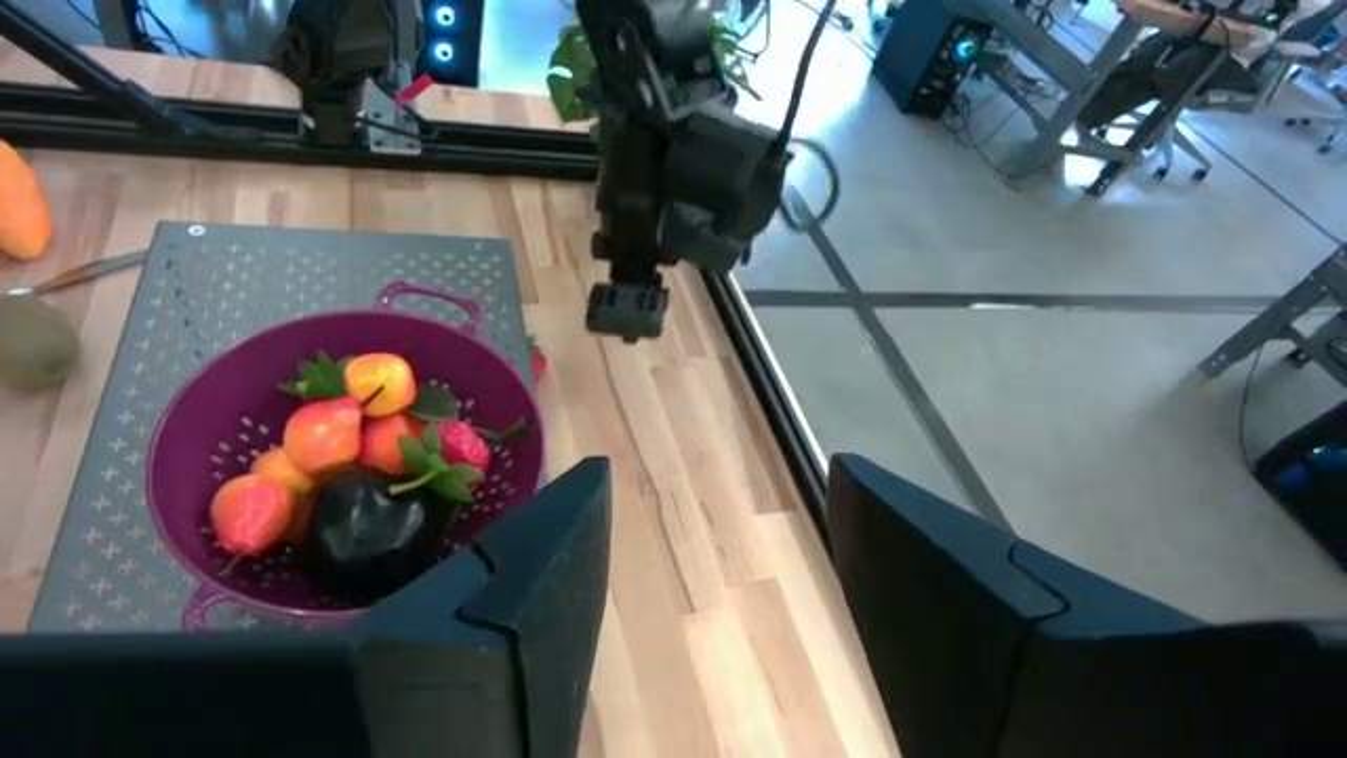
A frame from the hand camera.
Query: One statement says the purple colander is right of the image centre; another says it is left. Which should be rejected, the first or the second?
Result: the first
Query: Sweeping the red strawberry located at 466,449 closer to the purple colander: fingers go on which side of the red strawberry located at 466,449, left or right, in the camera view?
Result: right
